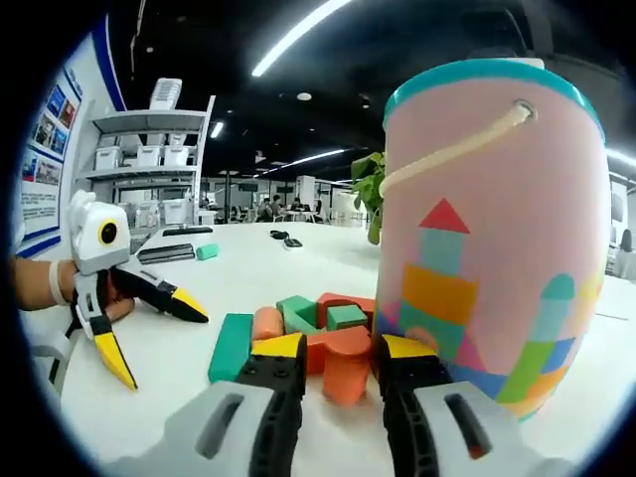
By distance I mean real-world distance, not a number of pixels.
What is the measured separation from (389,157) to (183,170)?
2037 millimetres

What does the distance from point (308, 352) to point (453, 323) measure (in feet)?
0.316

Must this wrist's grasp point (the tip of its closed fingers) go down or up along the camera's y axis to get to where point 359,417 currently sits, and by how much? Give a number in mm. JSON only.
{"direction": "down", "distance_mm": 51}

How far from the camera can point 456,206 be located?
0.243 feet

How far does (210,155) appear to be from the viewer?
6.349 feet

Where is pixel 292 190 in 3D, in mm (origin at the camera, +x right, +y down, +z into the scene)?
(-1182, -1476, 5632)

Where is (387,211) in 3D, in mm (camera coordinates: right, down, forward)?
(33, -20, 128)

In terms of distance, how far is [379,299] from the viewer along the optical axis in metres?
0.138

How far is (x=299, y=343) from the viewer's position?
9.2 cm

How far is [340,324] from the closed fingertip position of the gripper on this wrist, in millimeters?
35

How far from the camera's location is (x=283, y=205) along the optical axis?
567.9 centimetres

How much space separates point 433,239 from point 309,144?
5222 millimetres

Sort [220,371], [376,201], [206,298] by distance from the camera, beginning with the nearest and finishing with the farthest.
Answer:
[220,371] < [206,298] < [376,201]

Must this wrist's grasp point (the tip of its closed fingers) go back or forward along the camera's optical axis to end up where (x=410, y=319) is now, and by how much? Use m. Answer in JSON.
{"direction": "back", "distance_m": 0.028}

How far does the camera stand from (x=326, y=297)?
210 mm

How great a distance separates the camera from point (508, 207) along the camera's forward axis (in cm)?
5.6

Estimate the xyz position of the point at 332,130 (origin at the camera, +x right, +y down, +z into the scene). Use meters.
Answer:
(-0.055, -2.361, 3.940)

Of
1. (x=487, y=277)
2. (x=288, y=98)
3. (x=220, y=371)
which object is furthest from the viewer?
(x=288, y=98)

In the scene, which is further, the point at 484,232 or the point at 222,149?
the point at 222,149

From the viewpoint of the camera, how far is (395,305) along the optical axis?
0.114 m

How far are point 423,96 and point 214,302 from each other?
0.291 metres

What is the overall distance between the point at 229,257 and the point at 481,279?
1.608 ft

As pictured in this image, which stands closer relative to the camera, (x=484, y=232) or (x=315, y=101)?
(x=484, y=232)

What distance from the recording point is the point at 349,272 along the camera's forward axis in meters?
0.396

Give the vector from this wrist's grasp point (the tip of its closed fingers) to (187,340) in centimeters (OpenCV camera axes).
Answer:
(-14.9, 3.6, 1.6)

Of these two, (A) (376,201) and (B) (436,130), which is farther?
(A) (376,201)

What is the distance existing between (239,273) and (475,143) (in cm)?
37.7
